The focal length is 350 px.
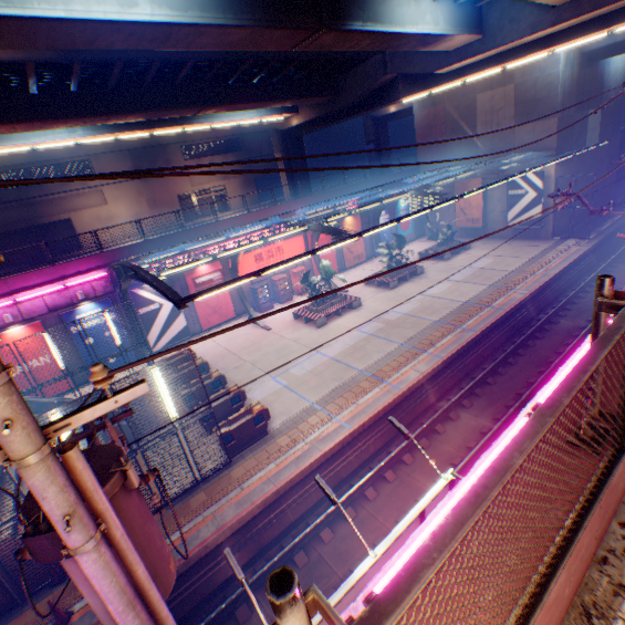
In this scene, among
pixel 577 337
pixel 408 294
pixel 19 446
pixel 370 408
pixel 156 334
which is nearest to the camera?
pixel 19 446

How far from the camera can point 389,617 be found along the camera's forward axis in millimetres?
874

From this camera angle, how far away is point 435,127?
33050 mm

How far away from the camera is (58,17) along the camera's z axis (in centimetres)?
847

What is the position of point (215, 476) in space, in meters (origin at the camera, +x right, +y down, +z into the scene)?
(-3.46, 5.81, 12.60)

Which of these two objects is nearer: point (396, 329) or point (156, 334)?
point (396, 329)

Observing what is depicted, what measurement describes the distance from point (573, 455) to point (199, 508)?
11.7 meters

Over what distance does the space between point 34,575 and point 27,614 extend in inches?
33.3

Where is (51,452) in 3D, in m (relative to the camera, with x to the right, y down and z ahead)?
(-1.69, 0.91, 2.27)

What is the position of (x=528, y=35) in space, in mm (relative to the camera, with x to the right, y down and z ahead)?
(10585, -13583, 17366)

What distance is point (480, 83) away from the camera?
28817mm

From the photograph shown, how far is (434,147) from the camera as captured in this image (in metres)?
33.9

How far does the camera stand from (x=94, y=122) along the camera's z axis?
19.0 metres

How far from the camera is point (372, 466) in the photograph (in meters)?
13.1

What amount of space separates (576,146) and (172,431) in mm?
36209

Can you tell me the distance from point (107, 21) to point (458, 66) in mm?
19747

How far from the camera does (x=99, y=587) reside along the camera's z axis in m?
2.61

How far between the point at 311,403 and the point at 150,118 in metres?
19.3

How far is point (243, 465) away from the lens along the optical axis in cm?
1281

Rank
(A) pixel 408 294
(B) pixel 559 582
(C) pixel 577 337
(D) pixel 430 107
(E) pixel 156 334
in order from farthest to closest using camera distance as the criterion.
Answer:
(D) pixel 430 107 → (A) pixel 408 294 → (E) pixel 156 334 → (C) pixel 577 337 → (B) pixel 559 582

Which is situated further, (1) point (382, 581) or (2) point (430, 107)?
(2) point (430, 107)

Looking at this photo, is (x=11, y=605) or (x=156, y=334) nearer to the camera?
(x=11, y=605)

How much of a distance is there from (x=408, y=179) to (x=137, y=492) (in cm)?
2819
